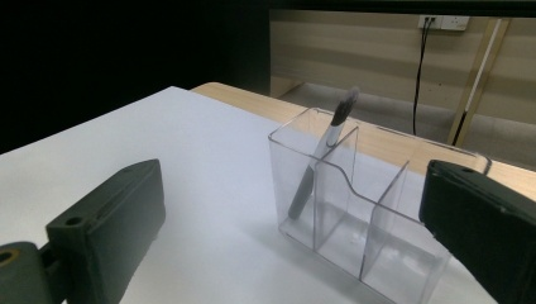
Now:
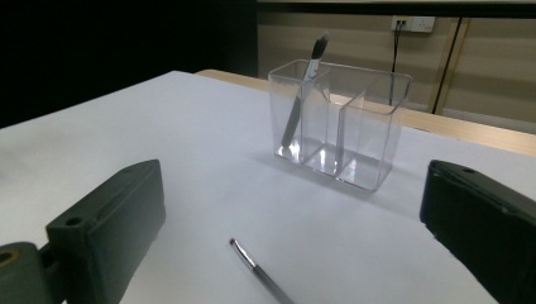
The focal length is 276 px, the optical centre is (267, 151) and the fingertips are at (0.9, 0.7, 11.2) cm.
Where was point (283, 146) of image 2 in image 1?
[291, 217]
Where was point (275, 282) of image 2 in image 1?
out of view
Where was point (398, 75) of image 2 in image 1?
[458, 150]
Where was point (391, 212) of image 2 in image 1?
out of view
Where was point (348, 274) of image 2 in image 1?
out of view
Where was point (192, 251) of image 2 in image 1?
out of view
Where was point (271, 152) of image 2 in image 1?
[274, 225]
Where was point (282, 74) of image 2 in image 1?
[290, 132]
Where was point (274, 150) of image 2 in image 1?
[279, 223]
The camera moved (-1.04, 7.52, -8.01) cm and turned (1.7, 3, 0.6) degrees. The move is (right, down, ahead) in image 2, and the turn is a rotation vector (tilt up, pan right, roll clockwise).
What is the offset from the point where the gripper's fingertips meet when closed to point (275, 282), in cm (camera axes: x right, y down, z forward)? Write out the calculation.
Same point in image 1: out of view, so can't triangulate
Estimated depth ≈ 19.6 cm
Right of the camera = (x - centre x) * depth / focal length = (275 - 267) * 19.6 / 276 = 0.6 cm
Down from the camera = (y - centre y) * depth / focal length = (282 - 151) * 19.6 / 276 = 9.3 cm
From the fingertips = (right, down, depth) - fingertips = (0.6, 9.3, 19.6) - (0.9, 0.7, 11.2) = (-0.3, 8.6, 8.4) cm
Would the fingertips close on that exact spot? no
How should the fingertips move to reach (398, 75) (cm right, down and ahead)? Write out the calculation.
Same point in image 1: (458, 150)
Lens distortion: small
With the camera's turn undone = (458, 150) rotated by (-1.7, -3, -0.6) degrees = (437, 156)
Parallax in y = 156 - 75 = 81 px
Pixels from centre = 156 - 151 = 5 px
Depth = (focal length * move down - pixels from centre * move ahead) / parallax = (276 * 7.52 - 5 * (-8.01)) / 81 = (2075.52 - (-40.05)) / 81 = 2115.57 / 81 = 26.1 cm
Right of the camera ≈ 12.6 cm
Down from the camera ≈ -7.3 cm
From the fingertips = (right, down, depth) - fingertips = (12.6, -7.3, 26.1) - (0.9, 0.7, 11.2) = (11.7, -8.0, 14.9) cm
Would the fingertips close on that exact spot? no
